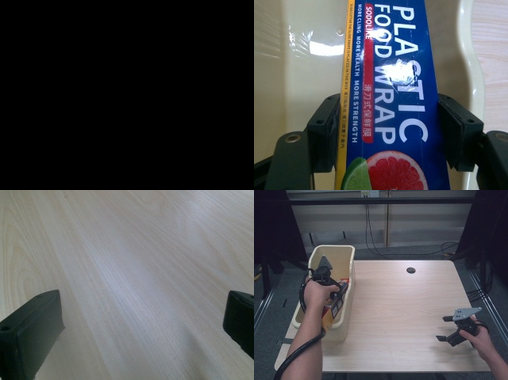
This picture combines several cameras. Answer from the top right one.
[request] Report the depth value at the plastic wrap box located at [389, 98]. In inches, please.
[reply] 3.6 in, roughly.
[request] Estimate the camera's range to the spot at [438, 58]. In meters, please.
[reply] The spot at [438, 58] sits about 0.103 m away.
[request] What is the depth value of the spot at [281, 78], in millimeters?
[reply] About 200 mm from the camera.
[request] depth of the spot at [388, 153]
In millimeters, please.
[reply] It's 82 mm away.
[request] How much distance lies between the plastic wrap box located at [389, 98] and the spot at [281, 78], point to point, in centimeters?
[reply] My estimate is 16.7 cm.
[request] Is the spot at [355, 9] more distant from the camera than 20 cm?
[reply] No
